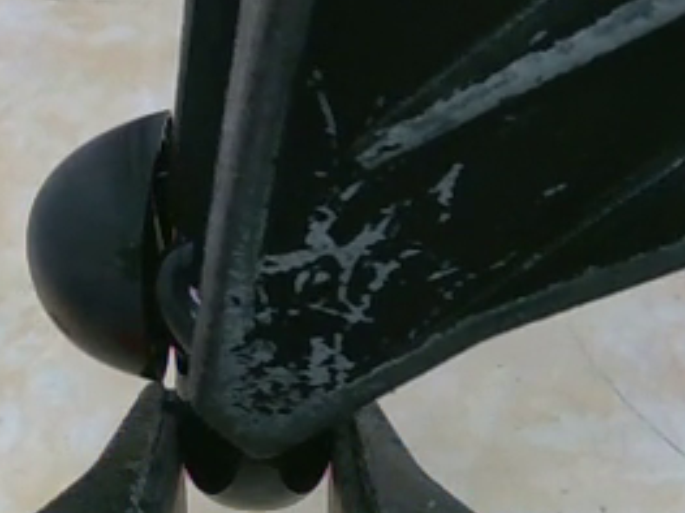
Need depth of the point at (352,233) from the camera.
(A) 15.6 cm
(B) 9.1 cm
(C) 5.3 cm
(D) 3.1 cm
B

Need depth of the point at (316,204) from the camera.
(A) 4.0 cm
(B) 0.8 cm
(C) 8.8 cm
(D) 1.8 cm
C

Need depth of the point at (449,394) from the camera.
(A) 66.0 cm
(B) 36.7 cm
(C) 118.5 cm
B

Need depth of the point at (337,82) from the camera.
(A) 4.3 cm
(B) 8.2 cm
B

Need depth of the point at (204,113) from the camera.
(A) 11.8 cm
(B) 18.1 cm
A

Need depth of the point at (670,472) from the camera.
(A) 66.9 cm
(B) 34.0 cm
B

